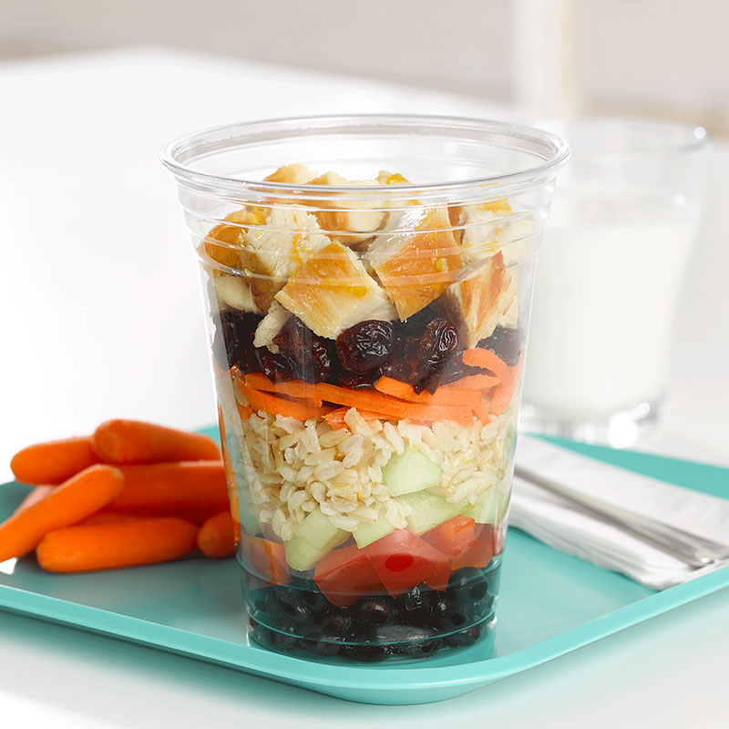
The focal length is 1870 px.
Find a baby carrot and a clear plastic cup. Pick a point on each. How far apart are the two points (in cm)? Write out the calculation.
Baby carrot: pixel (116, 544), depth ≈ 49.2 cm
Clear plastic cup: pixel (366, 364), depth ≈ 40.6 cm
Difference in the image plane ≈ 8.1 cm
Depth difference = 49.2 − 40.6 = 8.6 cm
Straight-line distance = √(difference in the image plane² + depth difference²) = √(8.1² + 8.6²) = 11.8 cm
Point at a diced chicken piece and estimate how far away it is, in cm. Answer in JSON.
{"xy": [334, 292], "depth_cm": 40.8}
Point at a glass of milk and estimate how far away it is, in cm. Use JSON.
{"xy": [612, 277], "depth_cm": 61.9}
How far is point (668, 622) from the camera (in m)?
0.466
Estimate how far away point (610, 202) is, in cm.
63.3
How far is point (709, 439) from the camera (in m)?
0.653
